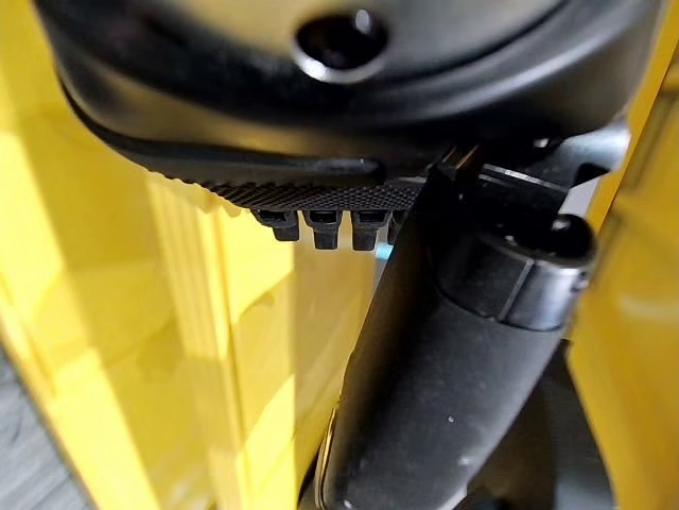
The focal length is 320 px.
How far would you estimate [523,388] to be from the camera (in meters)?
0.064

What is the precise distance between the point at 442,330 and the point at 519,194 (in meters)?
0.028

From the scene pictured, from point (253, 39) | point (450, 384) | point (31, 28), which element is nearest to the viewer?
point (253, 39)

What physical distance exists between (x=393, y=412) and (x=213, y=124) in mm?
68

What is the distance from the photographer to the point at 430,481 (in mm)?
78

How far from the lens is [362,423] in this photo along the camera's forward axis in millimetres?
80

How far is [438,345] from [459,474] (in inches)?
1.42

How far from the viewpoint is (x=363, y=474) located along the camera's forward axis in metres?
0.084

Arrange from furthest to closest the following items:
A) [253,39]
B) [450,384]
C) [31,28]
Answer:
[31,28]
[450,384]
[253,39]

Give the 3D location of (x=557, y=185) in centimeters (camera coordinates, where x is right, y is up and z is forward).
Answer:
(3.5, 1.4, 5.4)

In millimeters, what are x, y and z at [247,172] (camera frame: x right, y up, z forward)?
(-21, 19, 65)

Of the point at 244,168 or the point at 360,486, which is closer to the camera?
the point at 244,168

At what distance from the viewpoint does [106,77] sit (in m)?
0.048

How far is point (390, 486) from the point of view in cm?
8.3

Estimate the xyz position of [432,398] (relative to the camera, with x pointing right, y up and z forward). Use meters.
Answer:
(0.017, -0.027, 0.068)

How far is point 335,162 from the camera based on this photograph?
6.1cm

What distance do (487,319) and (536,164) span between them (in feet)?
0.092

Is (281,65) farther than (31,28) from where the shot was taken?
No

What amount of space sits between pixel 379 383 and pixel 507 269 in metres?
0.038

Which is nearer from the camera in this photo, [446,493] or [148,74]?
[148,74]

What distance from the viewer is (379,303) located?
0.242 ft

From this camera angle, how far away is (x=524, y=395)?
66 millimetres
